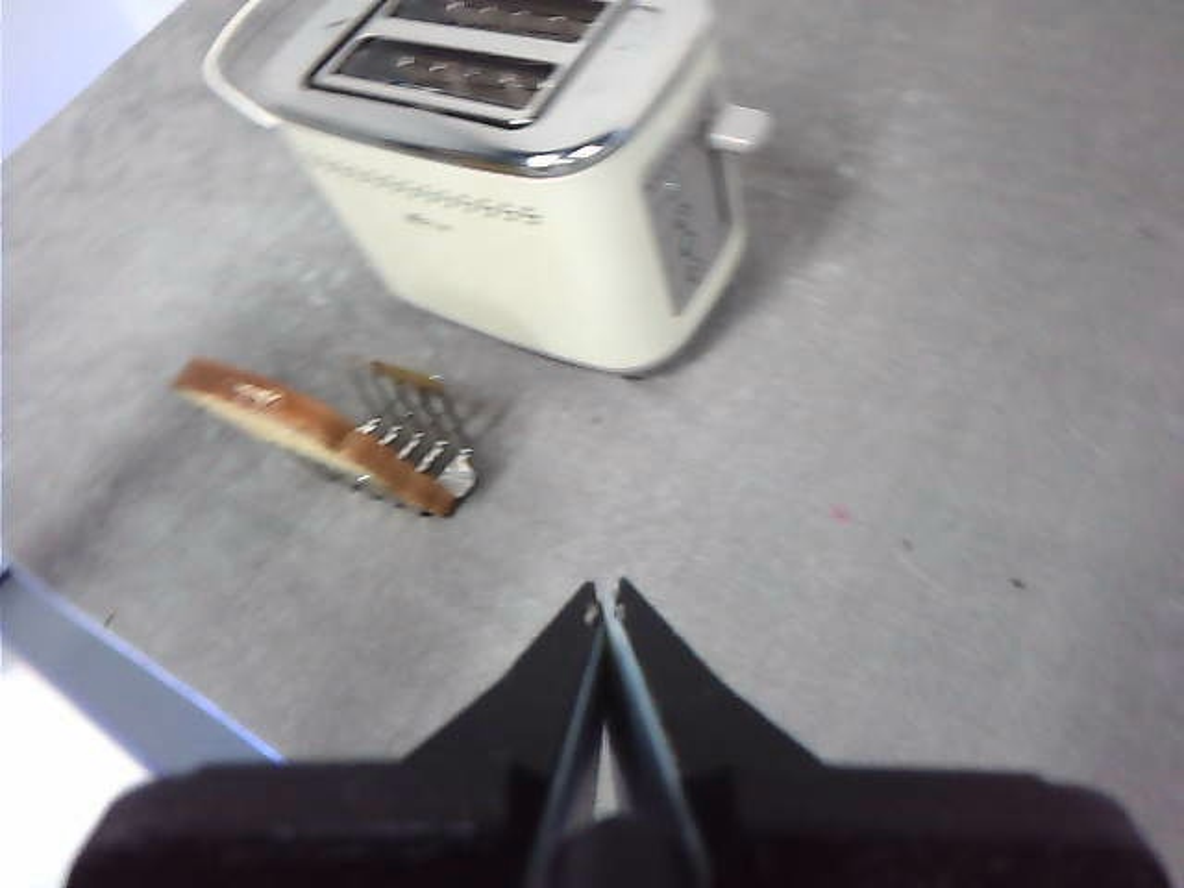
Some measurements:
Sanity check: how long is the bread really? 15cm
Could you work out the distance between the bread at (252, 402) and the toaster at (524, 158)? 17cm
